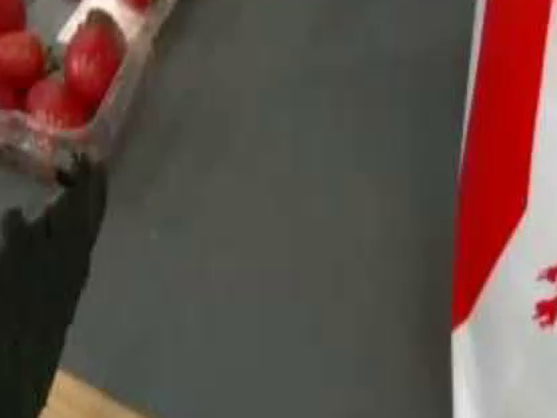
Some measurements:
camera range to pixel <389, 181>	0.327 m
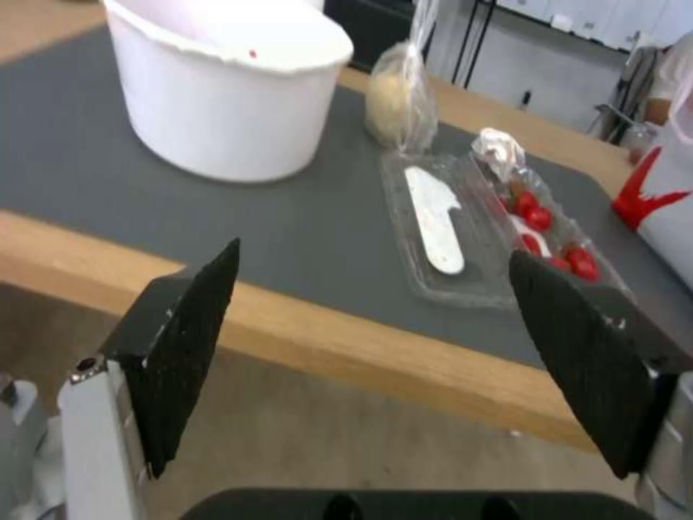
camera range to the bowl at <224, 102>	0.257 m
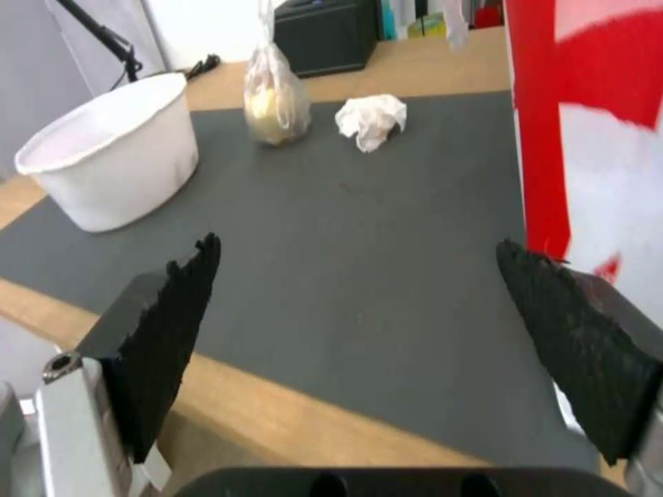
camera range to the takeout bag at <593, 137>	0.137 m
